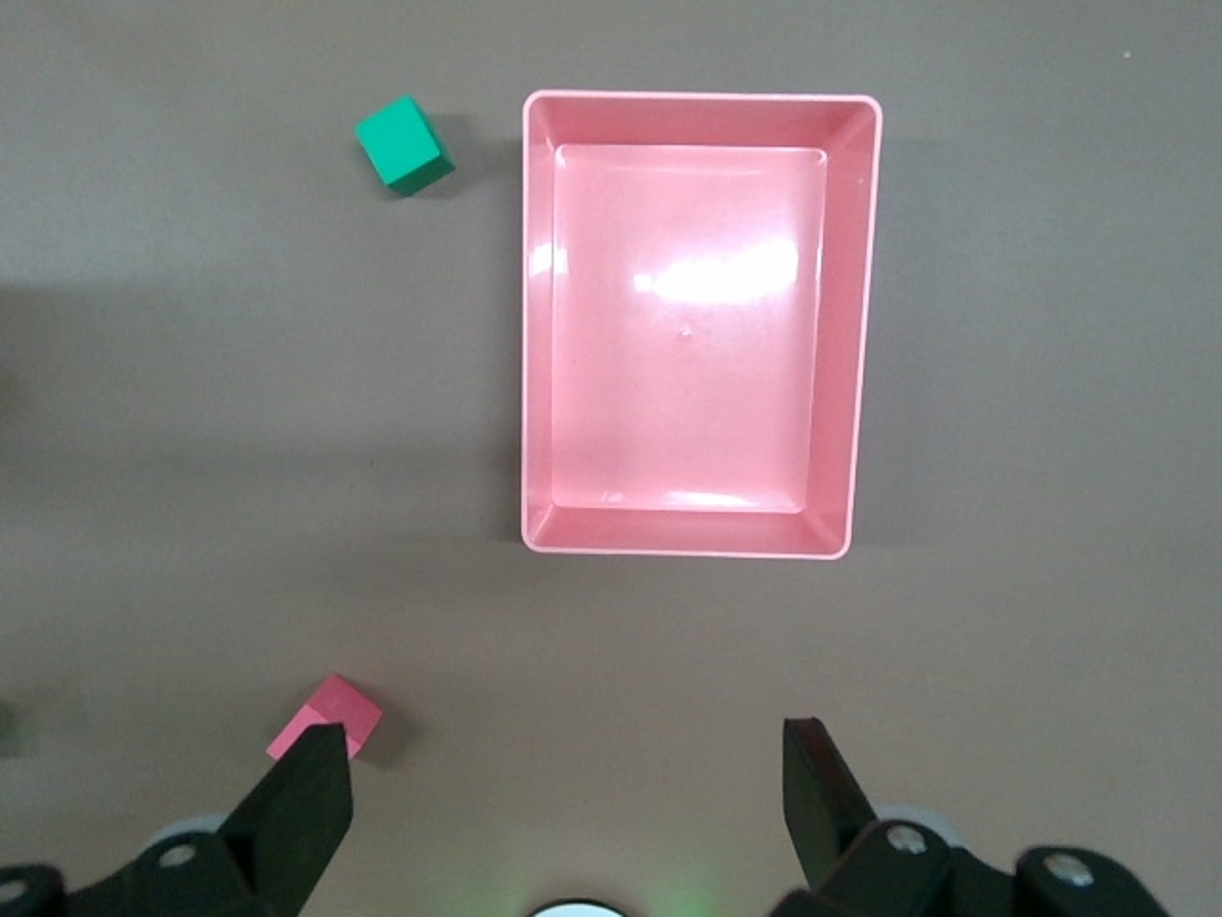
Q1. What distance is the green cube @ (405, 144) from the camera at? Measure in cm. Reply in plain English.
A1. That's 54.3 centimetres.

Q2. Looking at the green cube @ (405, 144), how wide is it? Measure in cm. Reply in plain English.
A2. I'd estimate 5.3 centimetres.

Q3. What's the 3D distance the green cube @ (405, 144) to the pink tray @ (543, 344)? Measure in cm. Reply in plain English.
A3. That's roughly 17.8 centimetres.

